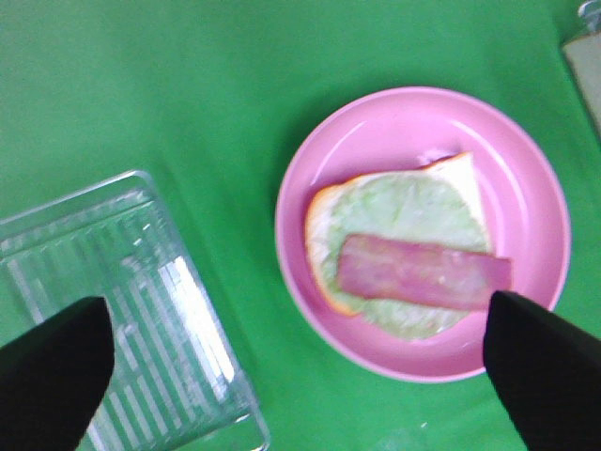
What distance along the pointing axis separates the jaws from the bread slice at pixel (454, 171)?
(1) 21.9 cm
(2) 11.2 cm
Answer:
1
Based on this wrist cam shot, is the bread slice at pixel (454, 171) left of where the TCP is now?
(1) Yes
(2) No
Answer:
2
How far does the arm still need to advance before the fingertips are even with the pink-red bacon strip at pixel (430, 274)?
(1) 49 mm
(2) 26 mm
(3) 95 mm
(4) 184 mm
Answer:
4
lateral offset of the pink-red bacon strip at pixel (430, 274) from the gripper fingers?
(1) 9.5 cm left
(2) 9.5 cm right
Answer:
2
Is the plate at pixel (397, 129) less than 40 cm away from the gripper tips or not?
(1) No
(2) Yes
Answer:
2
